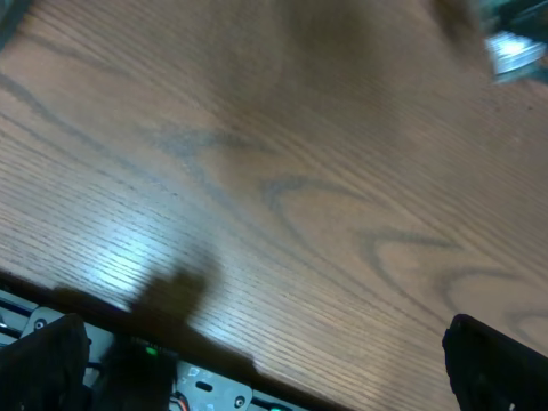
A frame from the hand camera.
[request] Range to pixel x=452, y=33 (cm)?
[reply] 37.1 centimetres.
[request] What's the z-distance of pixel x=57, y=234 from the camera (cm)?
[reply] 31.8 centimetres.
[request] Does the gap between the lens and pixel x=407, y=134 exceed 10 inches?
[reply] Yep.
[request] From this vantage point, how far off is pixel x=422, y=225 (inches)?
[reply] 15.0 inches.
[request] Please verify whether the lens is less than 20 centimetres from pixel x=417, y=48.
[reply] Nope.
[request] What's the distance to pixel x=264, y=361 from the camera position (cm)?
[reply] 36.2 centimetres.
